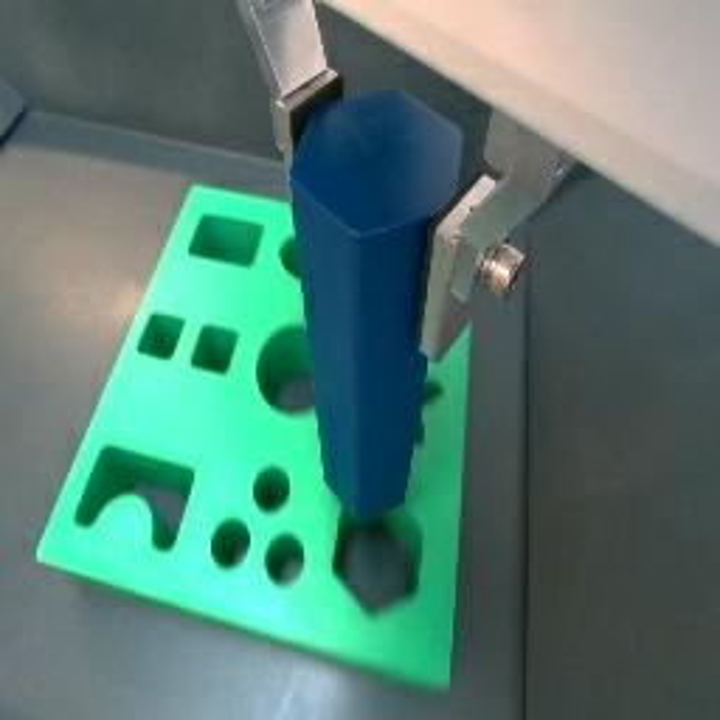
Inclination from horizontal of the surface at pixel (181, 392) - 0°
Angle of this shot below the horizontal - 58°
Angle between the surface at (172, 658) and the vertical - 90°
